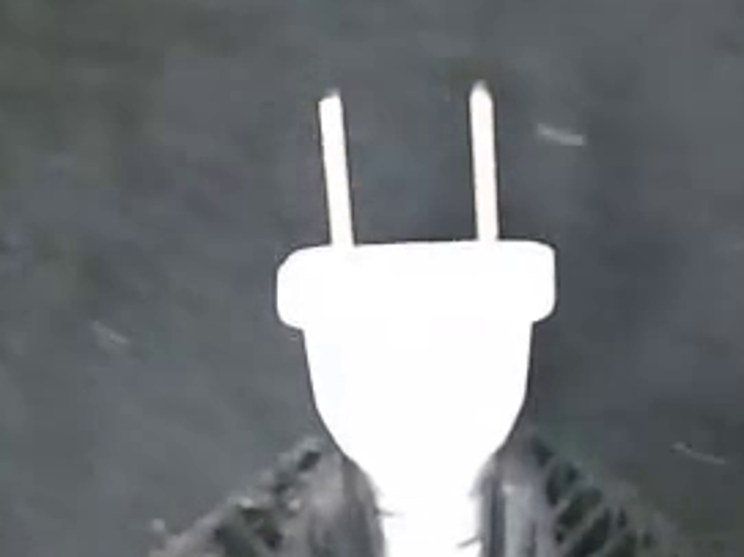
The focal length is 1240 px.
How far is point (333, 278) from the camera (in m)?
0.11
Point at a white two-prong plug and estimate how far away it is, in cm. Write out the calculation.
Pixel: (415, 327)
Edges: (308, 364), (528, 364)
Apparent span = 528 − 308 = 220 px
True span ≈ 2.0 cm
Distance = focal length × true span / apparent span = 1240 × 2.0 / 220 = 11.3 cm
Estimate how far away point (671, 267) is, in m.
0.13
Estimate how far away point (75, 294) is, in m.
0.13
